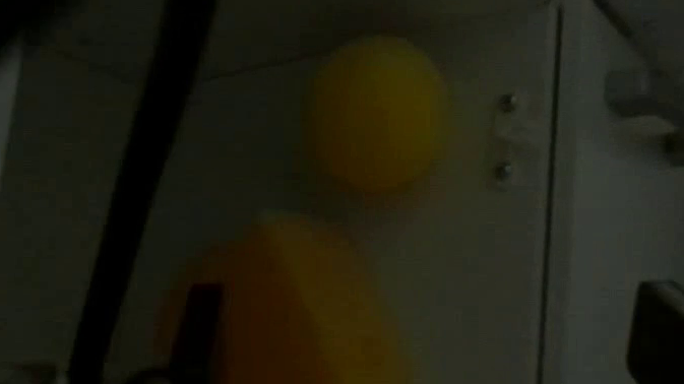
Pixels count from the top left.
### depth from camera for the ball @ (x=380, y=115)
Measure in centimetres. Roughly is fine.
33 centimetres

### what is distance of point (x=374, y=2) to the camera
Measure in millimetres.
344 millimetres

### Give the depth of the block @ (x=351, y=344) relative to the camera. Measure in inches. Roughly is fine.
12 inches

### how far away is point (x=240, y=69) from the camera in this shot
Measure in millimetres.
434 millimetres

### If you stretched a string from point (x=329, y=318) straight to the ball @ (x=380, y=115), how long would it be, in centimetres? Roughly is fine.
9 centimetres

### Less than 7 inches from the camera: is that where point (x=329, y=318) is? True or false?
false

